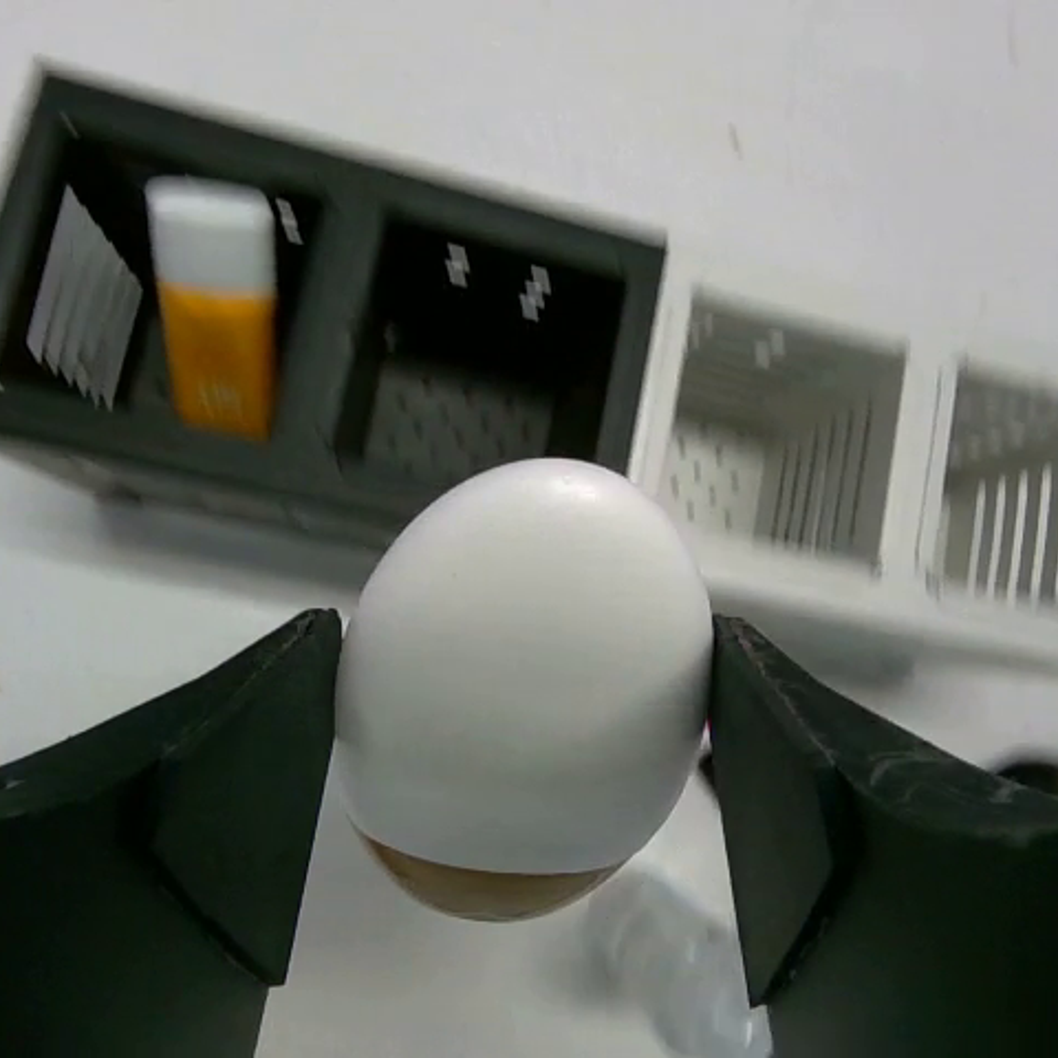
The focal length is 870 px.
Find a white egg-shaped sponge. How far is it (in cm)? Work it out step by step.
Location: (530, 649)
Edge pixels: (502, 872), (548, 458)
Apparent size = √((548 − 502)² + (872 − 458)²) = 417 px
Real size ≈ 7.1 cm
Depth = focal length × real size ÷ apparent size = 870 × 7.1 ÷ 417 = 14.8 cm
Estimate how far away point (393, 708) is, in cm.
14.0
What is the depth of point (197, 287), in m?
0.260
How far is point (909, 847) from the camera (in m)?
0.062
